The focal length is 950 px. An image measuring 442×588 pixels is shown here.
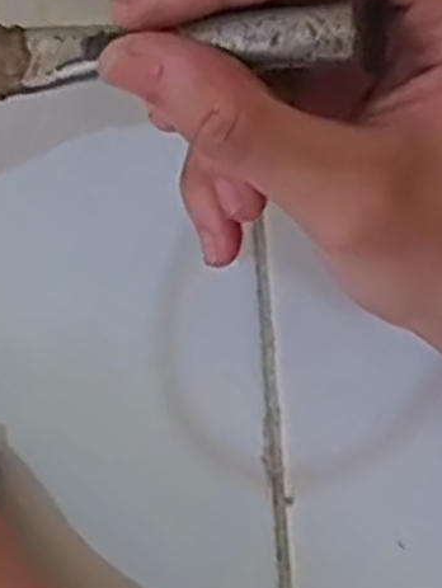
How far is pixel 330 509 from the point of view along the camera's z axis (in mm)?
290

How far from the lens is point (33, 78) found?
0.719 ft

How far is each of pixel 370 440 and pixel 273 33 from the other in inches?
5.52

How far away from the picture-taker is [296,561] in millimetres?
285

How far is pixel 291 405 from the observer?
0.295 m

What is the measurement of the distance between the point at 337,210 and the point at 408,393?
4.06 inches

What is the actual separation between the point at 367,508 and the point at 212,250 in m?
0.098

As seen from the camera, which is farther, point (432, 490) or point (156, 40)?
point (432, 490)

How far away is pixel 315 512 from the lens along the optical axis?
0.289 meters

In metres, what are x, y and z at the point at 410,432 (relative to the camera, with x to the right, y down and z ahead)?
(0.055, 0.040, 0.293)

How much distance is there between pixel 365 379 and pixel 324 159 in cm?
10.9

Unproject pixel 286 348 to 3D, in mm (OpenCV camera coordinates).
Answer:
(20, 16, 296)

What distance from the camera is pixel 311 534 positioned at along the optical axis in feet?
0.944

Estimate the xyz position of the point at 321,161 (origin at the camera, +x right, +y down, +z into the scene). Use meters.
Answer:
(0.021, -0.028, 0.203)

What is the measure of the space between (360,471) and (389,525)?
0.016 metres

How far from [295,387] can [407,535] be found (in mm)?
51

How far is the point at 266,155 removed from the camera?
0.200 meters

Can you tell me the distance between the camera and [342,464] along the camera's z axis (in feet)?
0.959

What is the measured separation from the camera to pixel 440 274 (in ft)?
0.714
